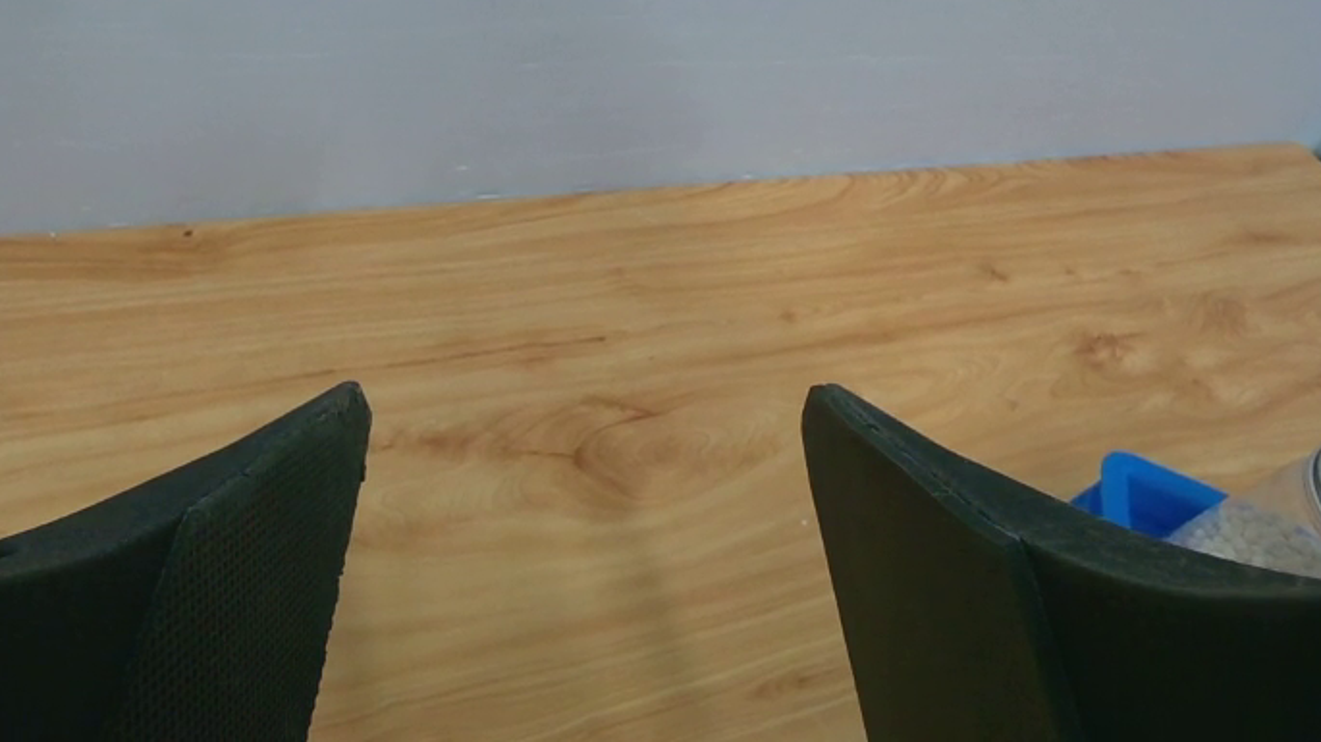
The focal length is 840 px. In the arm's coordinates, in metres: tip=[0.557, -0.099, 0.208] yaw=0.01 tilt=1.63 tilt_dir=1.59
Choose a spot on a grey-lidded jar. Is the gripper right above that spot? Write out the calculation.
Grey-lidded jar: at (1302, 525)
Going straight down, the gripper lands at: (492, 709)
Offset right in the image ≈ 0.217 m
Offset up in the image ≈ 0.026 m
Image right, in the arm's axes = (cos(yaw), sin(yaw)) = (cos(0.01), sin(0.01)) = (1.000, 0.010)
Image up, in the arm's axes = (-sin(yaw), cos(yaw)) = (-0.010, 1.000)
Move = offset right × image right + offset up × image up = 0.217 × (1.000, 0.010) + 0.026 × (-0.010, 1.000) = (0.217, 0.028) m
Target = tip + move = (0.557, -0.099) + (0.217, 0.028) = (0.774, -0.071) m
Length of the move = √(0.217² + 0.028²) = 0.219 m
Lined up (within 0.02 m)? 0.219 ≥ 0.02, so no
